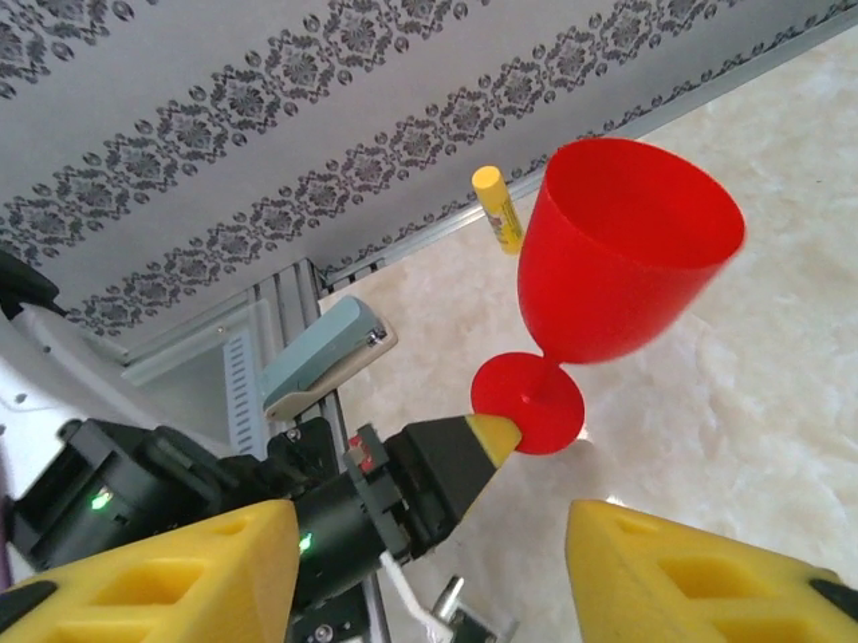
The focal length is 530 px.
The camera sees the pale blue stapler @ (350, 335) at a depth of 50.6 cm.
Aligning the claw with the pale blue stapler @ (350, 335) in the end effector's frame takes 7.4 cm to the left and 15.5 cm down.
